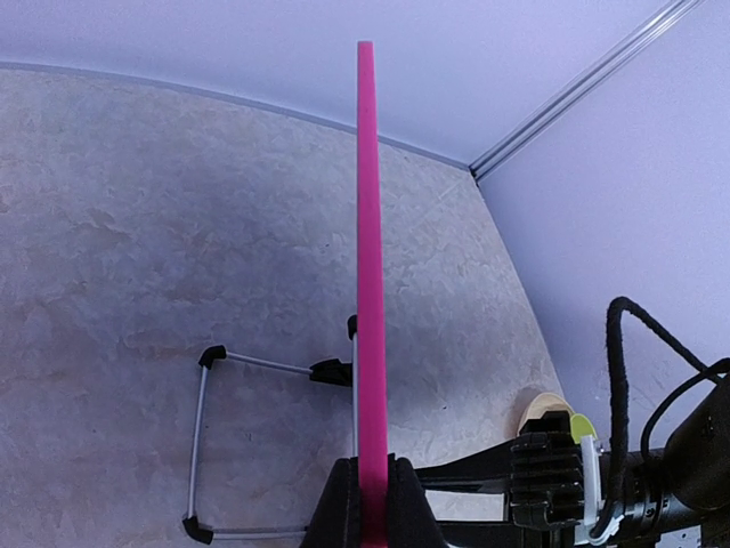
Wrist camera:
[INFO] straight-line distance pixel (75, 235) to pixel (471, 462) (metres): 0.345
[INFO] pixel (75, 235) depth (from camera) (metres): 0.282
[INFO] pixel (284, 273) camera distance (metres): 0.402
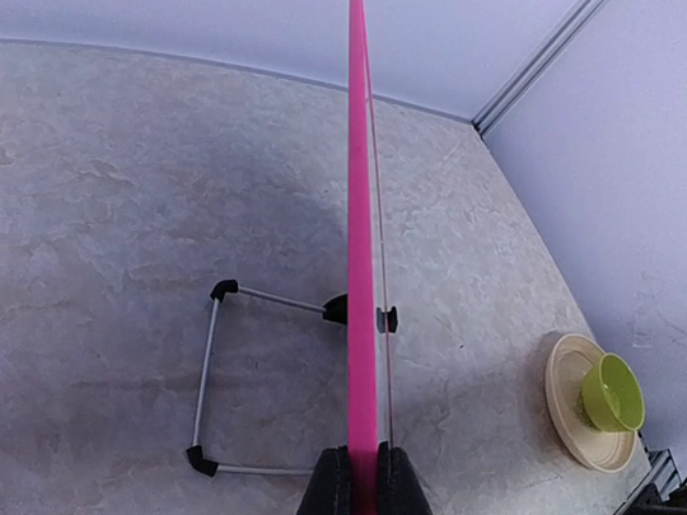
[INFO] straight-line distance pixel (379, 472) to pixel (211, 130) (metres): 0.458
[INFO] pixel (359, 366) depth (from camera) (metres): 0.097
[INFO] pixel (211, 130) camera distance (metres): 0.475
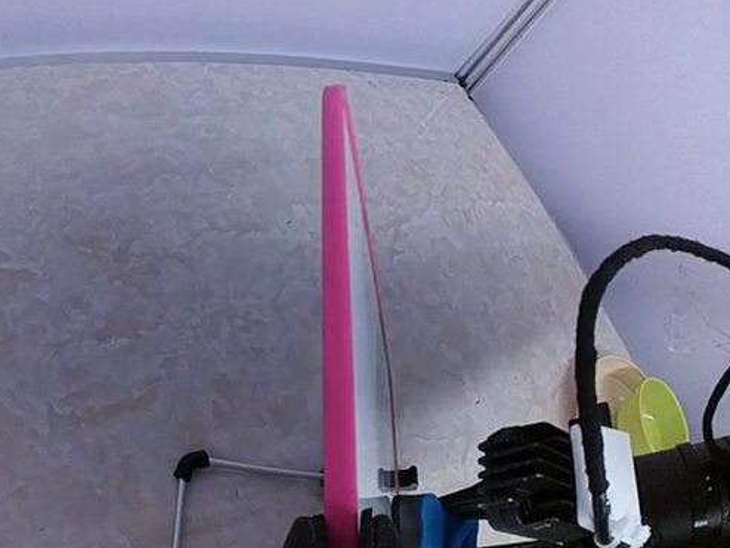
[INFO] straight-line distance pixel (250, 495) to pixel (43, 170) (metres): 0.286
[INFO] pixel (410, 245) depth (from camera) (metres): 0.515
[INFO] pixel (328, 50) camera distance (metres): 0.640
